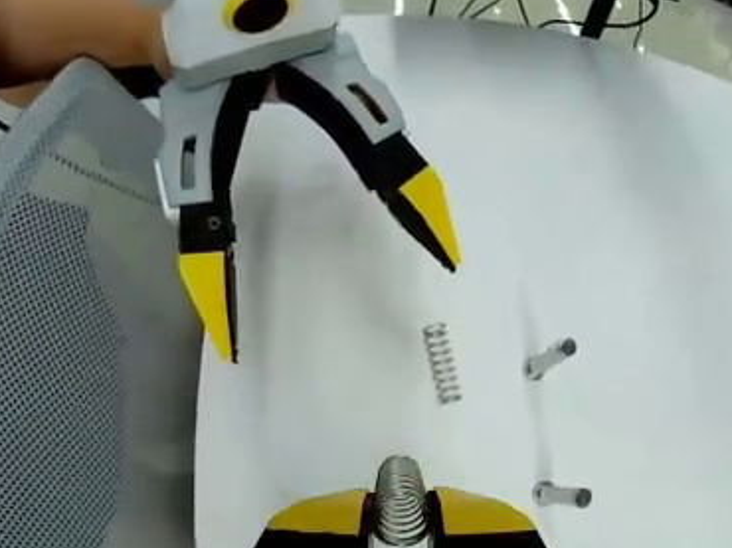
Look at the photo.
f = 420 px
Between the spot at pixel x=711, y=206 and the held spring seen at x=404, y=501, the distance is 44 centimeters.
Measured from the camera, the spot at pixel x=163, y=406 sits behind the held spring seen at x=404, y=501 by 19 centimeters.
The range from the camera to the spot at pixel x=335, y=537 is 8 centimeters.
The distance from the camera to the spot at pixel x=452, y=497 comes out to 10 centimeters.
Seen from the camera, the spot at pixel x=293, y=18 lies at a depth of 15 centimeters.
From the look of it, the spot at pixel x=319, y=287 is 30 centimeters from the camera.
